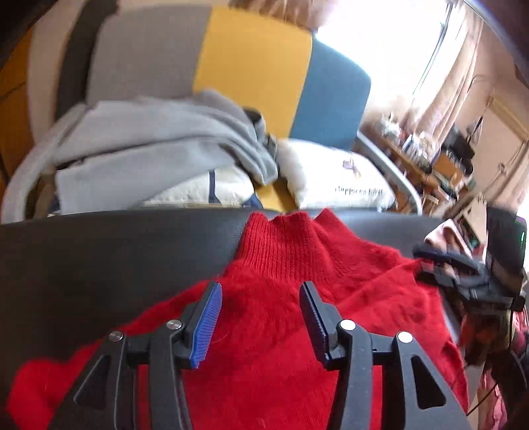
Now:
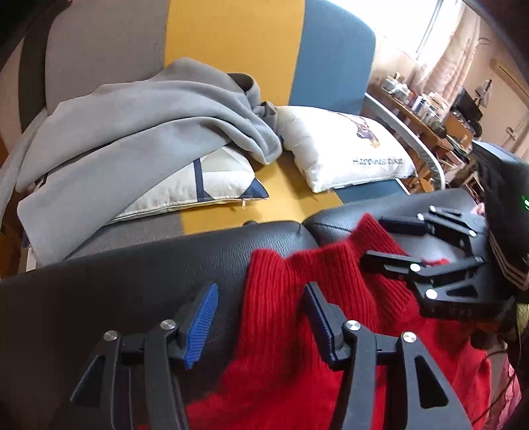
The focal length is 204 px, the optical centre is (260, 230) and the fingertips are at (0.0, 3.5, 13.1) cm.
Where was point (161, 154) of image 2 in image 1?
[185, 162]
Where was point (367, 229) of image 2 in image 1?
[327, 217]
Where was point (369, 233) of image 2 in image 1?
[328, 219]
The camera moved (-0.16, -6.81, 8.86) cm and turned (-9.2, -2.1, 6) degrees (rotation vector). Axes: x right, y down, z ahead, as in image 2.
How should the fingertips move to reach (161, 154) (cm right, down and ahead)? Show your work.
Match in image 1: (185, 162)
Lens distortion: too large to triangulate
Depth ≈ 27.4 cm
Right of the camera ≈ -15.3 cm
Down from the camera ≈ -11.8 cm
From the fingertips = (right, down, depth) - fingertips = (-15.3, -11.8, 27.4) - (0.0, 3.5, 13.1) = (-15.3, -15.3, 14.3) cm
Would the fingertips close on that exact spot? no
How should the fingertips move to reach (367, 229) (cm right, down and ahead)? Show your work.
Match in image 1: (327, 217)
Lens distortion: significant, but it mostly cancels in the depth
Corrected for the turn = (327, 217) rotated by (9.2, 2.1, -6) degrees = (334, 175)
Disparity in y = 175 - 229 = -54 px
Pixels from centre = 175 - 230 = -55 px
Depth = (focal length * move down - pixels from centre * move ahead) / disparity = (204 * (-6.81) - (-55) * 8.86) / (-54) = (-1389.24 - (-487.3)) / (-54) = -901.94 / (-54) = 16.7 cm
Right of the camera ≈ 9.7 cm
Down from the camera ≈ -0.2 cm
From the fingertips = (right, down, depth) - fingertips = (9.7, -0.2, 16.7) - (0.0, 3.5, 13.1) = (9.7, -3.7, 3.6) cm
Would the fingertips close on that exact spot? no
